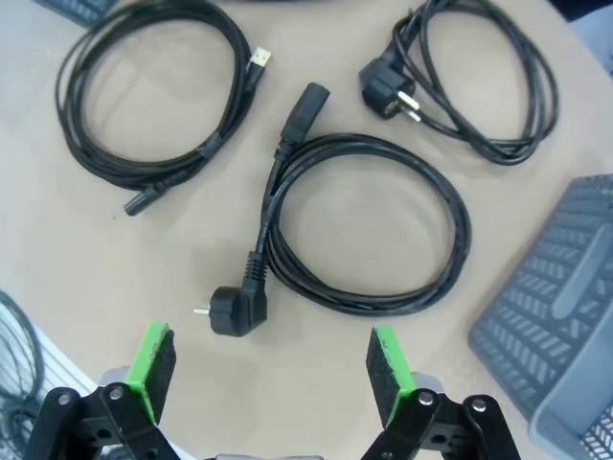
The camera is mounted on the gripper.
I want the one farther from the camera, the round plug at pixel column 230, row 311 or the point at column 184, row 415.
The point at column 184, row 415
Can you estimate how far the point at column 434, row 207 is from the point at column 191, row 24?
~0.250 m
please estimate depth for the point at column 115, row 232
~0.266 m
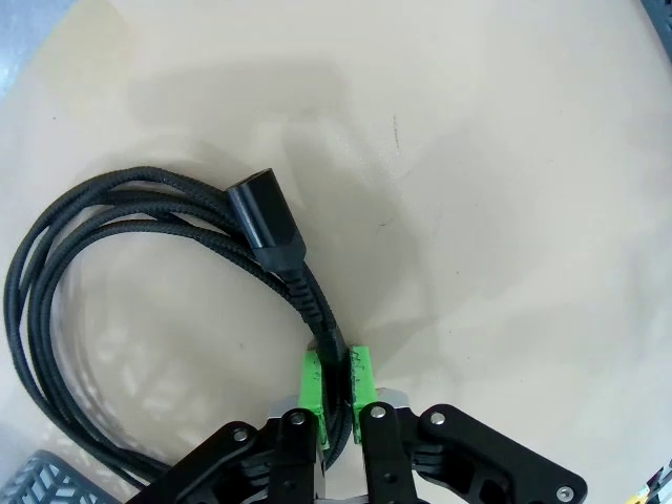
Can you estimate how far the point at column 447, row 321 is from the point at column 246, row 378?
~0.091 m
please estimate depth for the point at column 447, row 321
~0.158 m
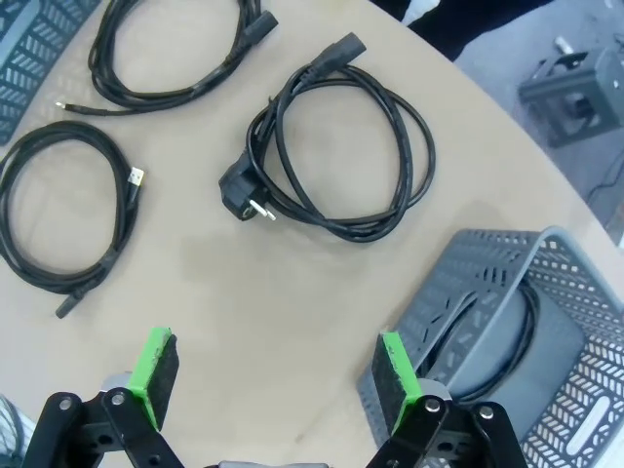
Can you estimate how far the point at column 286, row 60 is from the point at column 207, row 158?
~0.112 m
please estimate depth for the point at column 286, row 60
~0.288 m
